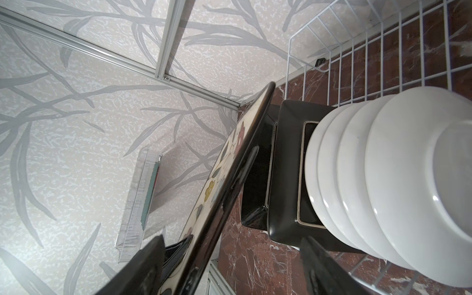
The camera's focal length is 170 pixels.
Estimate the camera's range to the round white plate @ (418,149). Close to 0.161 m.
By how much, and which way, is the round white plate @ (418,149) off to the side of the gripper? 0.185 m to the right, approximately.
